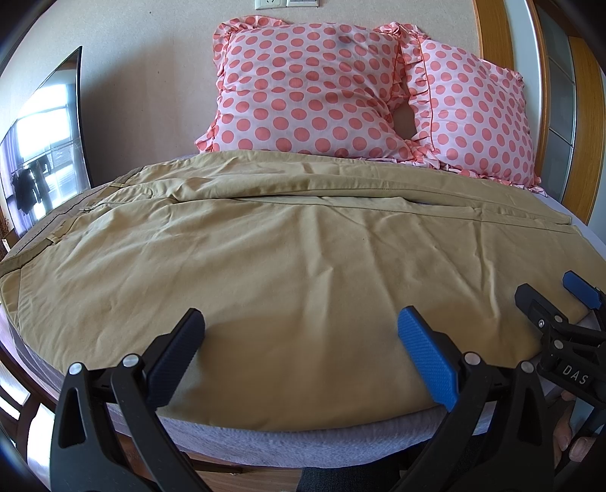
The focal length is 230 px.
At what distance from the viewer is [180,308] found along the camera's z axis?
4.63 inches

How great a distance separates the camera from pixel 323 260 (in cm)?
15.6

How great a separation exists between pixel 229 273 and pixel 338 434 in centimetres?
11.3

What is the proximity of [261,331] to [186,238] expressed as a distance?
0.11 meters

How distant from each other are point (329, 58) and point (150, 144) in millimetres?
593

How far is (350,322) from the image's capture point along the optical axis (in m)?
0.11

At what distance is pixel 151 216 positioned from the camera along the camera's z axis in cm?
20.9

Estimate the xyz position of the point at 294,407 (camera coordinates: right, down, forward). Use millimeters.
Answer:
(-3, 65, 78)

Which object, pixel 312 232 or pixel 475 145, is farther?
pixel 475 145

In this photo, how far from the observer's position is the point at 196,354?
0.10m

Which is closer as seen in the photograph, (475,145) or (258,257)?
(258,257)

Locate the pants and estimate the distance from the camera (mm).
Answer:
(303,273), 147 mm

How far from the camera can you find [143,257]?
15.0 centimetres

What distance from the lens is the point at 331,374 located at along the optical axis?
9.0cm

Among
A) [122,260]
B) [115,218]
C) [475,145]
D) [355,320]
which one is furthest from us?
[475,145]

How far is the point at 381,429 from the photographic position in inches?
2.72

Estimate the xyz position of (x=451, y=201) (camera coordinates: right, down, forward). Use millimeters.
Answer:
(183, -56, 238)

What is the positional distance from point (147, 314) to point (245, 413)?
8.1cm
